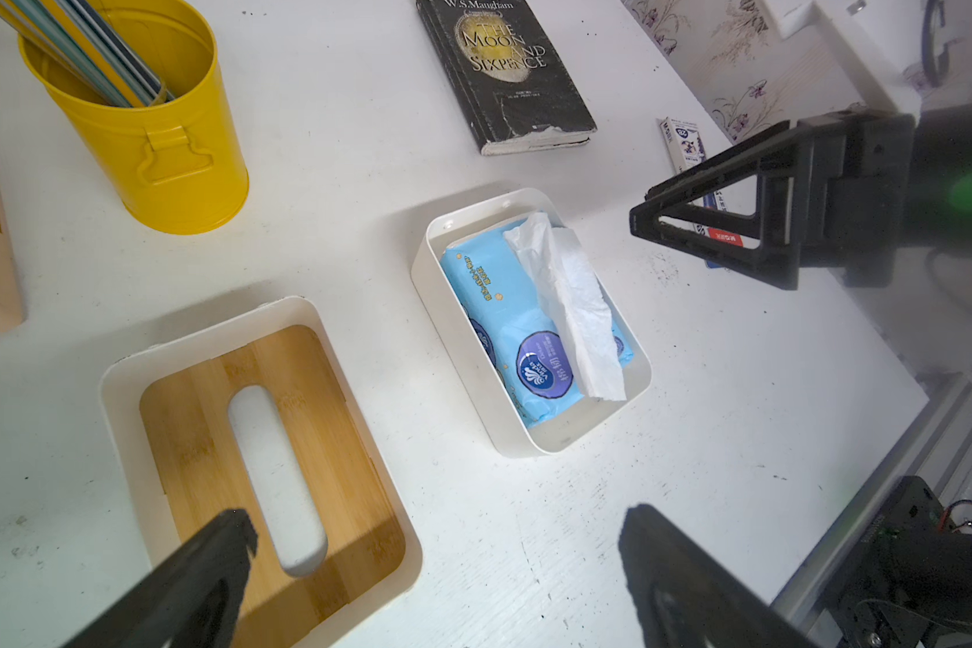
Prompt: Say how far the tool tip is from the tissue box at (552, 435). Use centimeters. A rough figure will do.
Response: 20 cm

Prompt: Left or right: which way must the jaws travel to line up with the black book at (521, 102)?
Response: Right

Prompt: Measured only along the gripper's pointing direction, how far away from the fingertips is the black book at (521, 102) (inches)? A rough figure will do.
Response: 17 in

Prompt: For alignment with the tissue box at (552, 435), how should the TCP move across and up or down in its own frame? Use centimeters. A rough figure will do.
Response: Right: 8 cm and down: 11 cm

